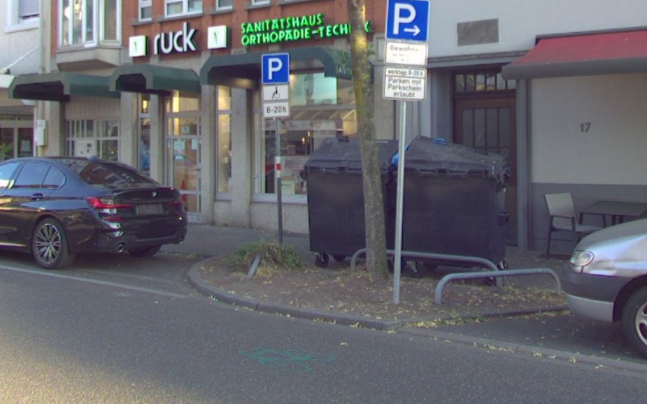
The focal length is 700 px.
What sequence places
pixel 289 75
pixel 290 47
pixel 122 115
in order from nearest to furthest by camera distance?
pixel 289 75
pixel 290 47
pixel 122 115

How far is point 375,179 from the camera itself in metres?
7.69

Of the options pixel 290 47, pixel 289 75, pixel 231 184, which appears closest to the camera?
pixel 289 75

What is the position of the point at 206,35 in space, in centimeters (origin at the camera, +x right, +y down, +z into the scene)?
(-226, -312, 1313)

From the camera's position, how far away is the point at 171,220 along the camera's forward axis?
9.36 m

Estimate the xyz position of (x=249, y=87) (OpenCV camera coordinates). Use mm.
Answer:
(-1341, -2007, 12467)

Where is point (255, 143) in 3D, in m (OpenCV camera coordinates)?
(-1.27, -1.06, 12.97)

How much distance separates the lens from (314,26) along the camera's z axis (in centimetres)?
1186

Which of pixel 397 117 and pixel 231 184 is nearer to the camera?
pixel 397 117

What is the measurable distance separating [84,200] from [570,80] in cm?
670

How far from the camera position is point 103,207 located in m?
8.54

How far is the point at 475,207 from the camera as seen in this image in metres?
7.87

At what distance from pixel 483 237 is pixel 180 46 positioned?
7.96 m

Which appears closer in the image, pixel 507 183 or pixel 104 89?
pixel 507 183

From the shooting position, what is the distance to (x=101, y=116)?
1492 centimetres

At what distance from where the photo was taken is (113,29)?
16.7 metres

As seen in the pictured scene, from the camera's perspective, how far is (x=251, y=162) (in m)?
12.9

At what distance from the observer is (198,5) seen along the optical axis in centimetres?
1347

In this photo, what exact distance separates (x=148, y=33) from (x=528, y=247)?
851cm

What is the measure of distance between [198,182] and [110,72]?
129 inches

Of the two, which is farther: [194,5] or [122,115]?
[122,115]

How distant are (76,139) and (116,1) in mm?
3152

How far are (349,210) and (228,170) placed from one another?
549cm
